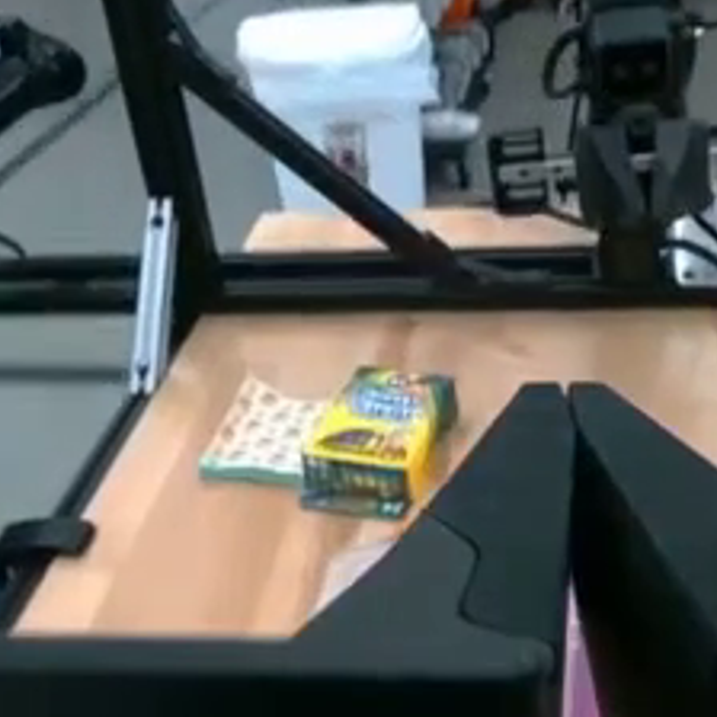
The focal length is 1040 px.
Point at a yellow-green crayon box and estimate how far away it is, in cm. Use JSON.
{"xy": [379, 427], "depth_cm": 66.4}
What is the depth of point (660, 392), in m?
0.717
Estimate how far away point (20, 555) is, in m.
0.625
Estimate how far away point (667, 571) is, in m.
0.068
